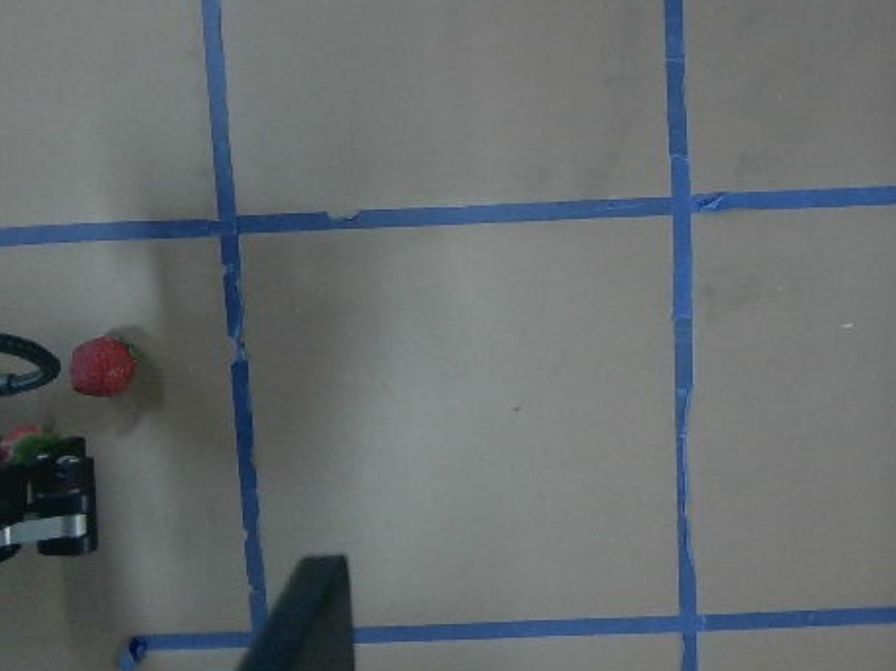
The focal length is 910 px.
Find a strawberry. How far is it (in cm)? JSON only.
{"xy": [104, 360], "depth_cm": 46.7}
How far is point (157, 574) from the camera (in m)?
0.507
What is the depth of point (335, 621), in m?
0.136
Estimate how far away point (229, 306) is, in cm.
49.2
